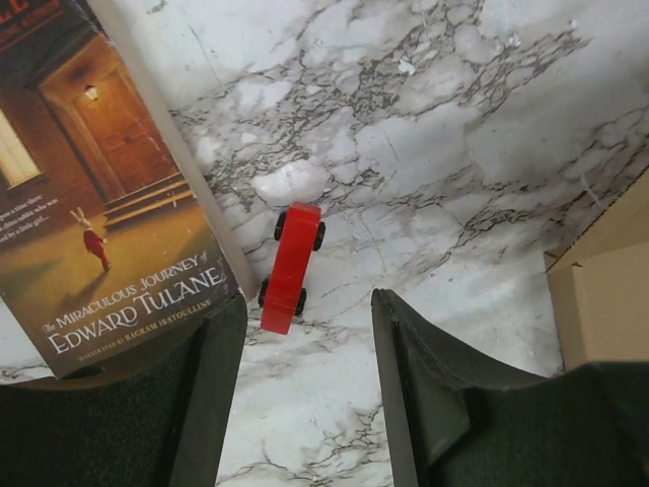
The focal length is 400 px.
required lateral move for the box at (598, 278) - Right
